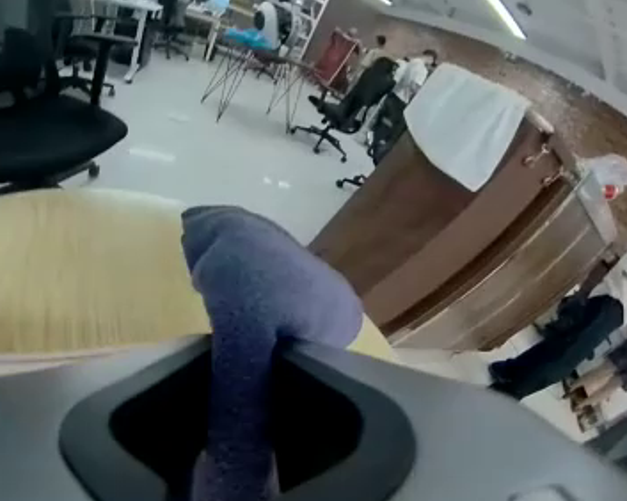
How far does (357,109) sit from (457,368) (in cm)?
216.6

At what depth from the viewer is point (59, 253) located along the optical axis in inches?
6.78

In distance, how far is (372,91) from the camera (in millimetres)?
2192

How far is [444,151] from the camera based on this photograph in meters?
0.59

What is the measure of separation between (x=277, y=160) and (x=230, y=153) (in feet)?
1.42

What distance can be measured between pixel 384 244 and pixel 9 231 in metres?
0.80

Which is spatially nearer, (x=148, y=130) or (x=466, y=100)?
(x=466, y=100)

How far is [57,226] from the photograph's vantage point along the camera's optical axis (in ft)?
0.60

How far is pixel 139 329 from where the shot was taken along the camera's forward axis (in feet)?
0.61

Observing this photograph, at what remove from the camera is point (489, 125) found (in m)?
0.50

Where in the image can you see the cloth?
[260, 276]

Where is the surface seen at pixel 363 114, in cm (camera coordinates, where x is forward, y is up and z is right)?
(241.9, 128.8, 52.9)

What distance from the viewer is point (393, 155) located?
2.719 ft

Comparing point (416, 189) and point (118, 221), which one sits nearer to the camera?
point (118, 221)

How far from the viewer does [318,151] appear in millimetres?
2624

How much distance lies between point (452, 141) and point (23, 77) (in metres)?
1.38

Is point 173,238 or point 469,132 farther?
point 469,132

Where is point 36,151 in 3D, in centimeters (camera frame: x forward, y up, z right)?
(42.5, 23.6, -71.3)
